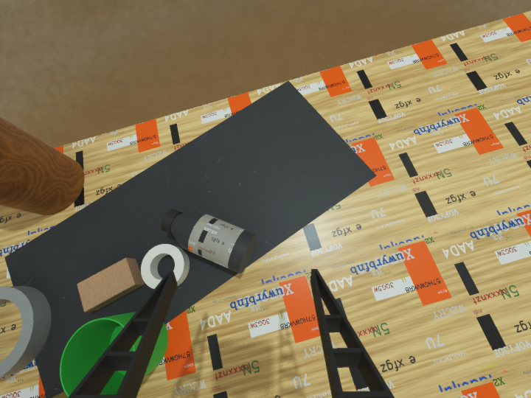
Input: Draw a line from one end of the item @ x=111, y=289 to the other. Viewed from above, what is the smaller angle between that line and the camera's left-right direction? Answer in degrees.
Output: approximately 28°
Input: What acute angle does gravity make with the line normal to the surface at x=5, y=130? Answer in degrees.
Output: approximately 89°
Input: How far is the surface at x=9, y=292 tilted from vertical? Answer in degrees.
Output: approximately 90°
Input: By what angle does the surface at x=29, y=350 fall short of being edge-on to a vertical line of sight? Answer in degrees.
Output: approximately 0°
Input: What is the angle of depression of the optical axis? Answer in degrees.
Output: approximately 72°
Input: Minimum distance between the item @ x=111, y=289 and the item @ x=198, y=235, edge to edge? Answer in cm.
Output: approximately 5.7 centimetres
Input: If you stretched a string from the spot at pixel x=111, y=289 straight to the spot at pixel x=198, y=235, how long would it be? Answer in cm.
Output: approximately 13.1 centimetres
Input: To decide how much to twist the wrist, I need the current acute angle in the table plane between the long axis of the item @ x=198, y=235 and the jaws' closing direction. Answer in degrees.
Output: approximately 24°
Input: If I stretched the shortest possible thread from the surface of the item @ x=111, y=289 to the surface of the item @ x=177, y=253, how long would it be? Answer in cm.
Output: approximately 0.9 centimetres
